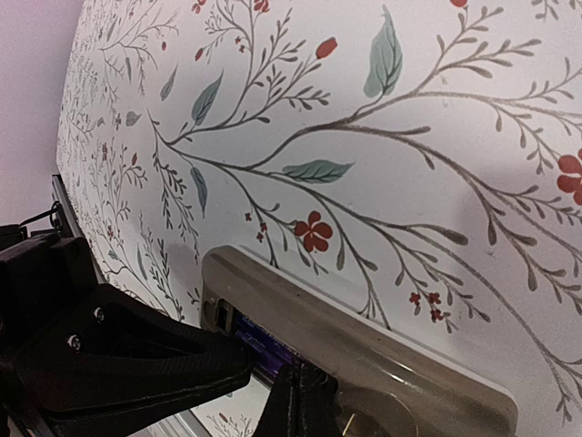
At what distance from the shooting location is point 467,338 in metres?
0.078

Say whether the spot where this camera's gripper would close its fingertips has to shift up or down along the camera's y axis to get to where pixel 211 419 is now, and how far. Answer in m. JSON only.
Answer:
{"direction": "down", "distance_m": 0.089}

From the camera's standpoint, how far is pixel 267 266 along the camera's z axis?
0.127 meters

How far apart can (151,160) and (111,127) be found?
0.324 ft

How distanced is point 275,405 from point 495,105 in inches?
3.83

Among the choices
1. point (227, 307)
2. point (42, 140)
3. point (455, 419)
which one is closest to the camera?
point (455, 419)

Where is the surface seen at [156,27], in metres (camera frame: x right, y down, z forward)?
(-0.096, -0.134, 0.178)

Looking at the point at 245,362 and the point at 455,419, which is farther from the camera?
the point at 245,362

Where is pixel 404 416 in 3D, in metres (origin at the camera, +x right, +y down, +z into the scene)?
(0.032, 0.056, 0.071)

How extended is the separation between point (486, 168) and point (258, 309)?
3.34 inches

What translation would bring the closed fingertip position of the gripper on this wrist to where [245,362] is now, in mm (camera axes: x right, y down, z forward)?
(-17, -2, 6)

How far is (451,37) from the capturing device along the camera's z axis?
2.83 inches

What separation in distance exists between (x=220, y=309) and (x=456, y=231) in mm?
91

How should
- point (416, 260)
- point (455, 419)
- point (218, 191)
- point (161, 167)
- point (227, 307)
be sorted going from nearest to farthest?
1. point (455, 419)
2. point (416, 260)
3. point (227, 307)
4. point (218, 191)
5. point (161, 167)

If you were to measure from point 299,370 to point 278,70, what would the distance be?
0.108 metres

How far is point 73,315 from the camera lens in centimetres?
9.8

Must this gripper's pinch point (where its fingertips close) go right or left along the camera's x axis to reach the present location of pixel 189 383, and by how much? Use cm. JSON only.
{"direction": "left", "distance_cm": 3.5}

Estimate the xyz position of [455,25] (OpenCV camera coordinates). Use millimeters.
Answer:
(48, -56, 70)

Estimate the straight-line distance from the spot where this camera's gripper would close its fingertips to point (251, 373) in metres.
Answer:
0.018

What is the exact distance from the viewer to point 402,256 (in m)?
0.090

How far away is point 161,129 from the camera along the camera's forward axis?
176mm

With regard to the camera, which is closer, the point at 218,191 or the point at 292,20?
the point at 292,20

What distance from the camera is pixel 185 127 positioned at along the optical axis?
0.158m

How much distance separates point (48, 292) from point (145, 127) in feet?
0.439

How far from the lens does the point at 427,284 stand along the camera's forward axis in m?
0.086

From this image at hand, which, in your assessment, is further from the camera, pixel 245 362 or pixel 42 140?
pixel 42 140

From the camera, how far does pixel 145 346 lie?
11.8 centimetres
